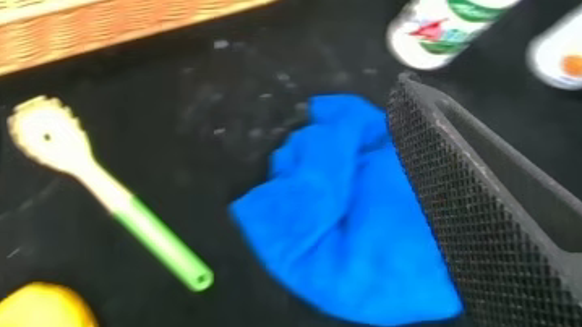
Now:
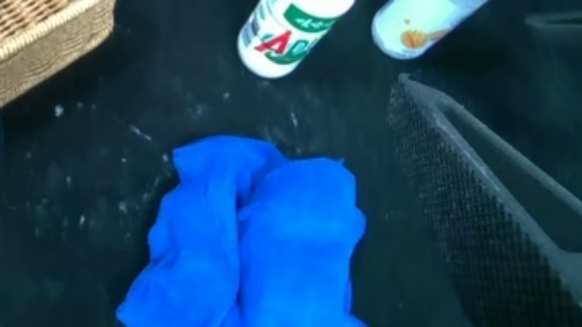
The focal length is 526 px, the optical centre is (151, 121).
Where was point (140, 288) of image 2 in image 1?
[254, 193]
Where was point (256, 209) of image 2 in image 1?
[376, 158]
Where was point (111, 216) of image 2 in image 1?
[244, 135]
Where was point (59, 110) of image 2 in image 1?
[221, 44]
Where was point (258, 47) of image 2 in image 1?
[412, 33]
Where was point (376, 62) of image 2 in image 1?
[528, 84]
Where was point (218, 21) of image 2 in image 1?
[376, 11]
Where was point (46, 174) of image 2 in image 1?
[198, 88]
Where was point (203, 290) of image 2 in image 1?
[313, 202]
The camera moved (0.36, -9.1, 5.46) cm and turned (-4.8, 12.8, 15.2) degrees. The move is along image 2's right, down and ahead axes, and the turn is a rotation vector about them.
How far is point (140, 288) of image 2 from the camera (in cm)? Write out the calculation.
In image 1: (254, 193)
Lens distortion: small
With the camera's turn undone = (254, 193) rotated by (4.8, -12.8, -15.2) degrees = (145, 134)
Shift in y = 134 - 288 = -154 px
Pixels from centre = 134 - 121 = 13 px
Depth = (focal length · move down - pixels from centre · move ahead) / shift = (526 · (-9.1) - 13 · 5.46) / (-154) = (-4786.6 - 70.98) / (-154) = -4857.58 / (-154) = 31.5 cm
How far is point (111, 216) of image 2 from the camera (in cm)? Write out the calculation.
In image 1: (244, 135)
Lens distortion: small
With the camera's turn undone = (244, 135) rotated by (4.8, -12.8, -15.2) degrees = (121, 82)
Shift in y = 82 - 216 = -134 px
Pixels from centre = 82 - 121 = -39 px
Depth = (focal length · move down - pixels from centre · move ahead) / shift = (526 · (-9.1) - (-39) · 5.46) / (-134) = (-4786.6 - (-212.94)) / (-134) = -4573.66 / (-134) = 34.1 cm
